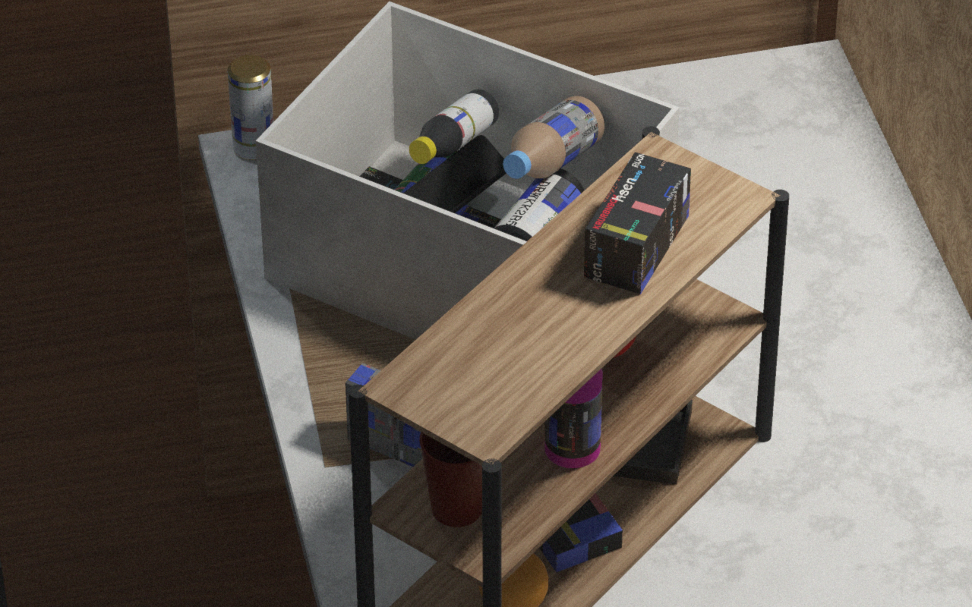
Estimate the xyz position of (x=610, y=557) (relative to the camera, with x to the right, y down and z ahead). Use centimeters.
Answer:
(13.8, 28.3, 392.4)

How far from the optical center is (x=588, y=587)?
3.89m

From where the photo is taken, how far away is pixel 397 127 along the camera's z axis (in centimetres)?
442.6

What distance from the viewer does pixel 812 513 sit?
13.066 feet

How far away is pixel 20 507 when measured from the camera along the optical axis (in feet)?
16.79

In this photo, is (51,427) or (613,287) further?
(51,427)

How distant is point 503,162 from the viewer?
4.22 m

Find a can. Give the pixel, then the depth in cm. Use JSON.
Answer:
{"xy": [249, 102], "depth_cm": 435.4}

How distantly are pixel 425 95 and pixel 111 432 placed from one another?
1.09m

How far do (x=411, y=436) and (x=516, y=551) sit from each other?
355 millimetres

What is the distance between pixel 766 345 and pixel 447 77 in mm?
607

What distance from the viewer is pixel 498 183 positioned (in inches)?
172.62

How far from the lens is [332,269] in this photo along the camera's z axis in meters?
4.19

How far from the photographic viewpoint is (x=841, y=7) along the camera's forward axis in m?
4.56

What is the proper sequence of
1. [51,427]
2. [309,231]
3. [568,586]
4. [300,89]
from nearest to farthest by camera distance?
[568,586] → [309,231] → [300,89] → [51,427]

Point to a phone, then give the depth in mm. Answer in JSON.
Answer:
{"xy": [461, 176], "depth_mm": 4235}

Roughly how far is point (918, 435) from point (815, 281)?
0.28m

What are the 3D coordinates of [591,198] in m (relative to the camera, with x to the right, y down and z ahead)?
(0.114, -0.114, 3.811)

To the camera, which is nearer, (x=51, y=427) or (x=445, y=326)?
(x=445, y=326)
